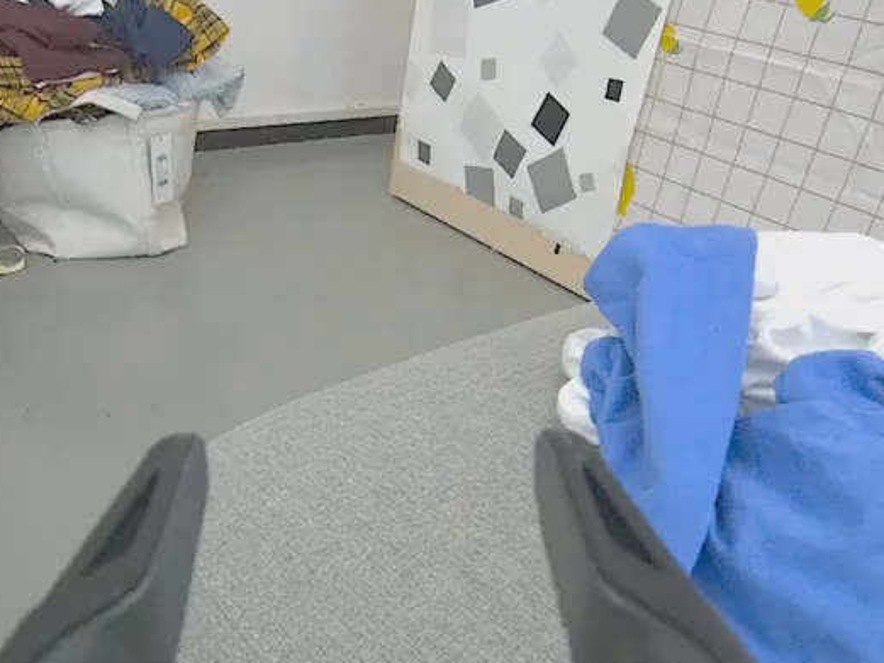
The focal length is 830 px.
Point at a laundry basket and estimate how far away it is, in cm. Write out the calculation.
Pixel: (80, 178)
Endpoints: (85, 123), (101, 256)
Size in the image = √((101 − 85)² + (256 − 123)²) = 134 px
Real size ≈ 21.7 cm
Distance = focal length × real size / size in the image = 830 × 21.7 / 134 = 134.4 cm
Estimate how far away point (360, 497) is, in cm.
36.1
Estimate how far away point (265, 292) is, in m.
1.352
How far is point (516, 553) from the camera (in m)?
0.325
